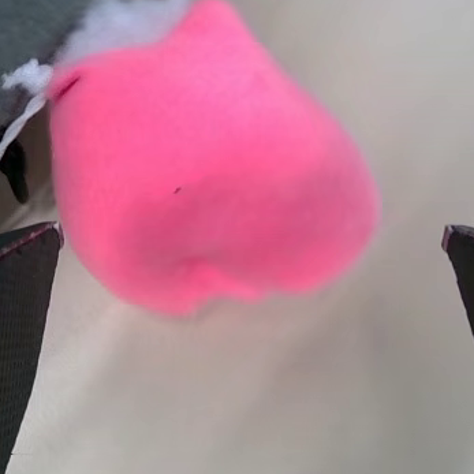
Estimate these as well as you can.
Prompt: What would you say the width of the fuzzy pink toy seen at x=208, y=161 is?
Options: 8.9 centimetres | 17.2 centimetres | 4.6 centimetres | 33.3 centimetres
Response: 8.9 centimetres

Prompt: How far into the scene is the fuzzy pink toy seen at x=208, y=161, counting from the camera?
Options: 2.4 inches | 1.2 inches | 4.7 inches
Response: 4.7 inches

